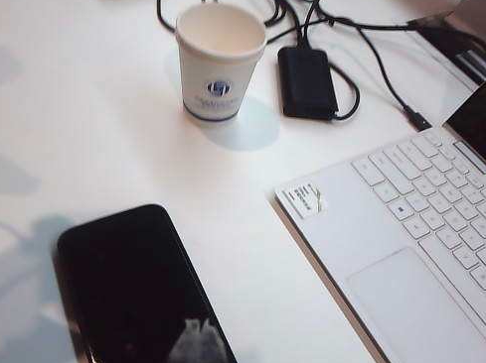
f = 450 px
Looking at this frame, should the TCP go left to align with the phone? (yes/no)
yes
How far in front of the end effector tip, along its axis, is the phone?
about 14.0 centimeters
